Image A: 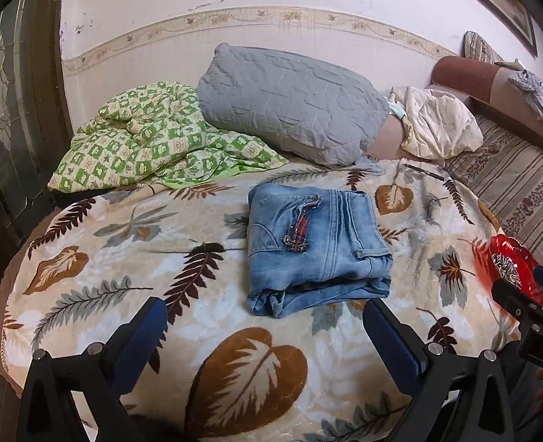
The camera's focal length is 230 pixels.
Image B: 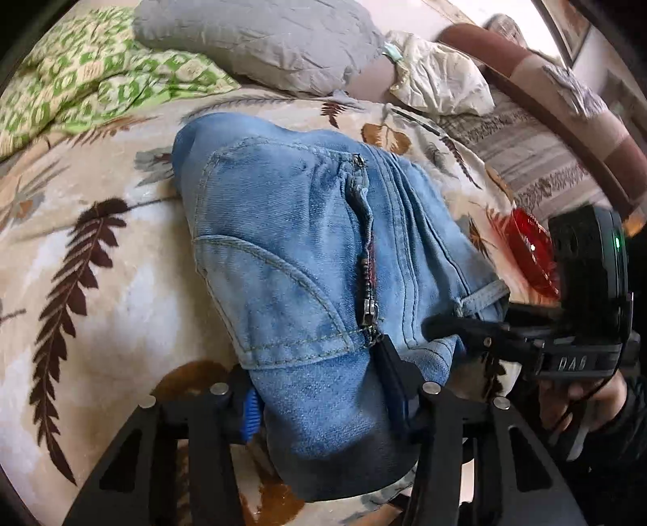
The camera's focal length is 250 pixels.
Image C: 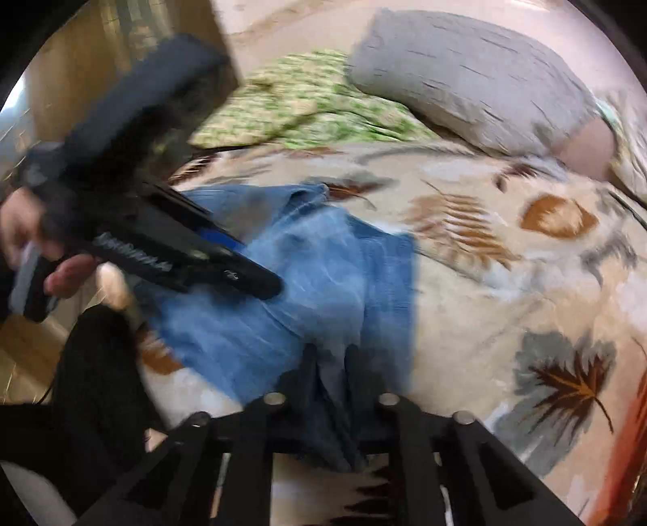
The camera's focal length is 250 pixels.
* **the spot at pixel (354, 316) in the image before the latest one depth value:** 4 inches
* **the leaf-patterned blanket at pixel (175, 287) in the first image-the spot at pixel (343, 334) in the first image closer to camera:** the spot at pixel (343, 334) in the first image
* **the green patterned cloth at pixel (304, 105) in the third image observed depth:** 18 inches
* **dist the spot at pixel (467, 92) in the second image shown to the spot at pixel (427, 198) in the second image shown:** 28 inches
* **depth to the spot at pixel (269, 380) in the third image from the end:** 8 inches
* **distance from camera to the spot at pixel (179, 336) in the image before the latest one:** 5 inches
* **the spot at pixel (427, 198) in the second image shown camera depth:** 6 inches
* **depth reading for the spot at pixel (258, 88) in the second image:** 15 inches
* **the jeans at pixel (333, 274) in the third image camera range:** 7 inches
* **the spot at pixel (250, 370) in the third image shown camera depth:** 6 inches
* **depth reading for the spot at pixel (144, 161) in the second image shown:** 7 inches
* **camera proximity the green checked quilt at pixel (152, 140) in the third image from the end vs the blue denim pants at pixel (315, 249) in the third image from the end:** the blue denim pants
